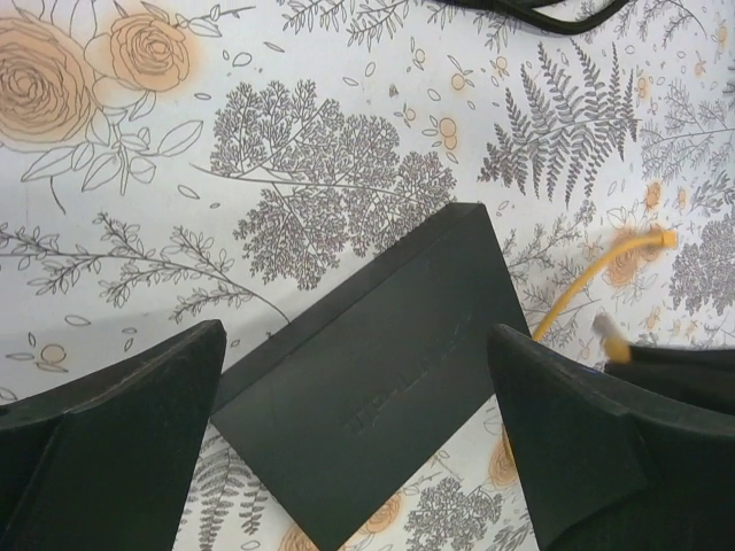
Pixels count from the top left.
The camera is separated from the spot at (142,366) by 10 centimetres.
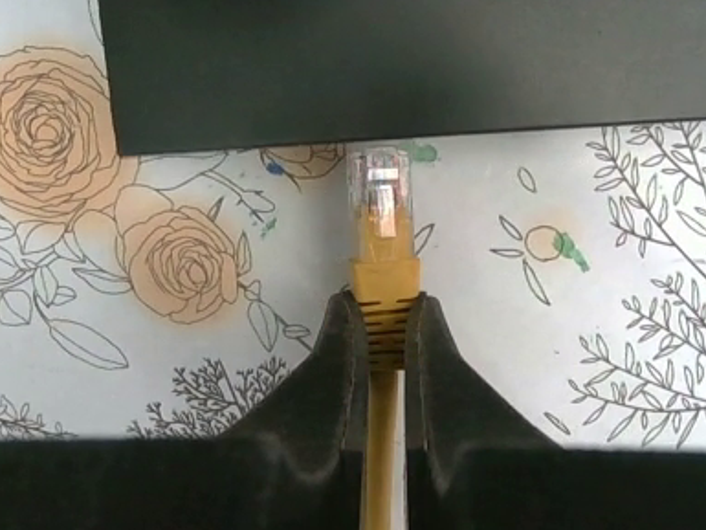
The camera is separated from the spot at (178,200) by 16 centimetres.
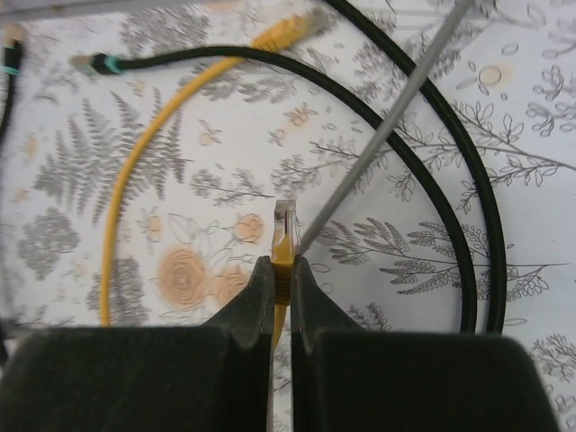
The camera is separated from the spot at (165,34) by 24 centimetres.
